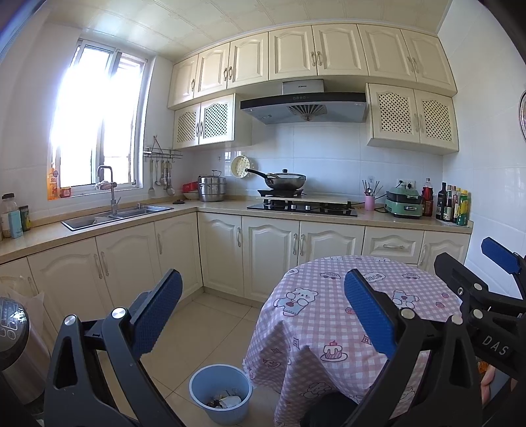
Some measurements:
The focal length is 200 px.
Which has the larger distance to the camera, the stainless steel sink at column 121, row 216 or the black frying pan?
Of the pair the stainless steel sink at column 121, row 216 and the black frying pan, the one farther out is the black frying pan.
